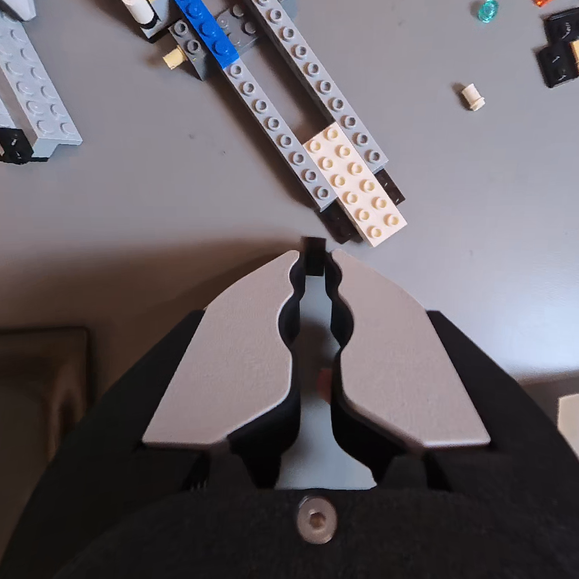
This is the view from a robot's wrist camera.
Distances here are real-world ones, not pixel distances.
> The spot at pixel x=535, y=458 to the spot at pixel x=263, y=350, how far?
Looks like 0.058 m.
> Which has more distance from the camera: the spot at pixel x=239, y=159 or the spot at pixel x=263, y=350?
The spot at pixel x=239, y=159.
> What's the distance from my viewpoint to the spot at pixel x=436, y=256?
It's 0.144 m away.
> Relative to the camera, is the spot at pixel x=413, y=224 farther off than the spot at pixel x=535, y=458? Return a boolean.
true
> Please tell me the depth of the spot at pixel x=441, y=105 as seen from the camera.
Roughly 0.139 m.
> How far away from the viewer does the spot at pixel x=359, y=212 sit?
0.131 m or so.
